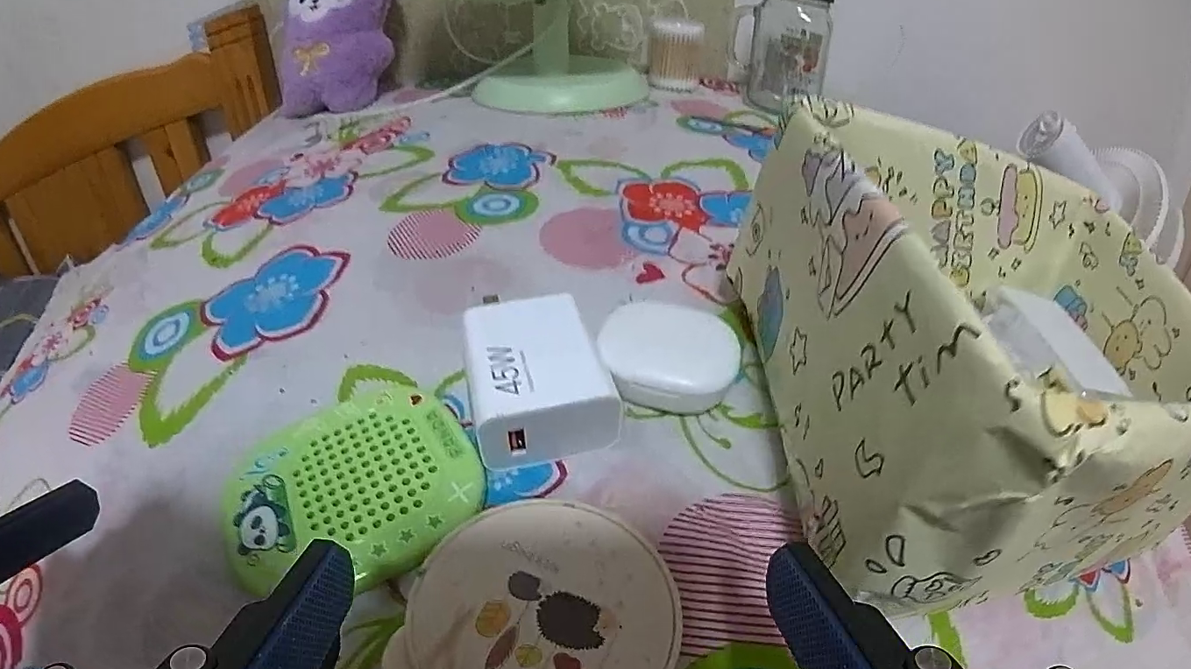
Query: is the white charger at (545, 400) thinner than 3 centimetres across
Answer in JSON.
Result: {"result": false}
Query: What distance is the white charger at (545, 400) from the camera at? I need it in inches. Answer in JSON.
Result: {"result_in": 6.4}
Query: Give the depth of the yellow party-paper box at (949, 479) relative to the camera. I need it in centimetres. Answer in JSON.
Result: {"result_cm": 8.1}
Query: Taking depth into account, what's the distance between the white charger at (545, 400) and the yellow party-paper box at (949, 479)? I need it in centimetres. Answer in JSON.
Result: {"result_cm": 11.3}
